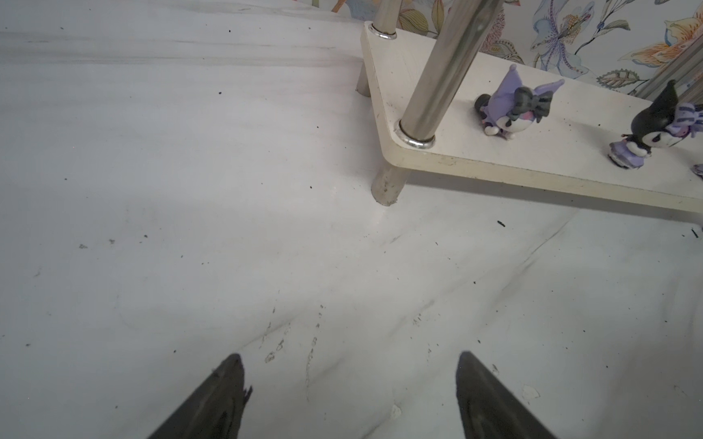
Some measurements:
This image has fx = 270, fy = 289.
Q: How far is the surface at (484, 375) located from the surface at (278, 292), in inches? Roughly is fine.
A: 5 in.
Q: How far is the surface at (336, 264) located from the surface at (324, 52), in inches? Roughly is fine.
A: 12 in.
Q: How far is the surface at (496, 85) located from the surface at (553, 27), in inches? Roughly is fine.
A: 18 in.
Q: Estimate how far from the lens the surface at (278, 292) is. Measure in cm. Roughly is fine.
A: 17 cm.
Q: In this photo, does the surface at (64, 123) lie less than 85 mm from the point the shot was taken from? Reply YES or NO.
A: NO.
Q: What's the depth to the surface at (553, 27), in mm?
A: 554 mm.
